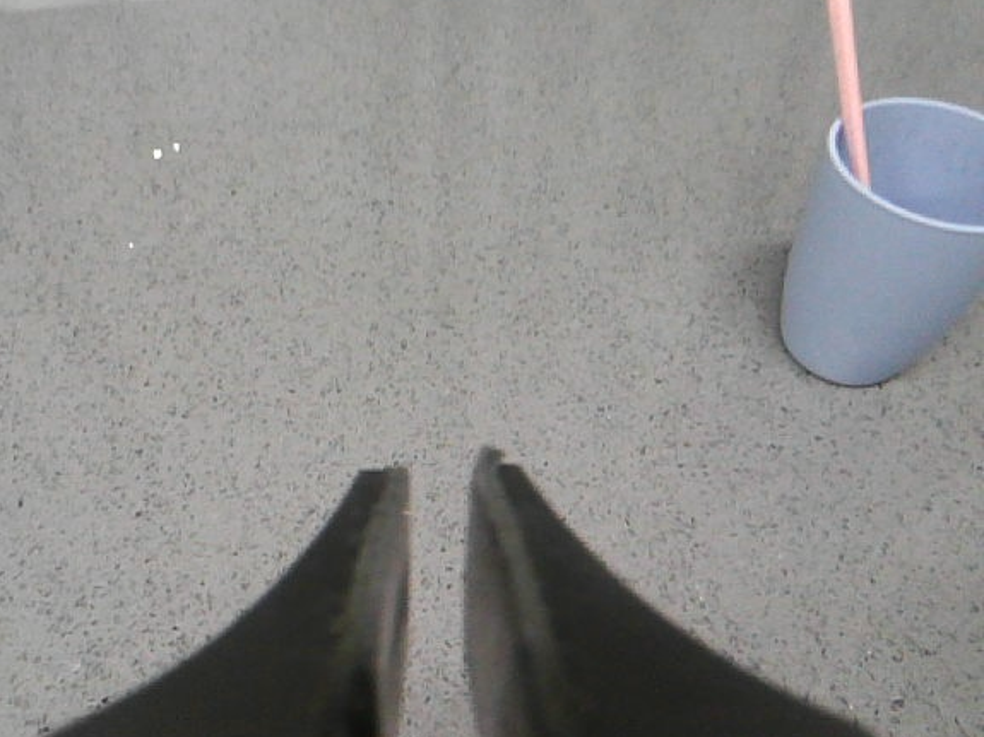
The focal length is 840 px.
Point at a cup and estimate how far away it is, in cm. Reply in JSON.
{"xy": [887, 257], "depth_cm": 30.9}
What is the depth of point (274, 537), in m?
0.329
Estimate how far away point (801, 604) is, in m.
0.310
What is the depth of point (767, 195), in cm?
46.1
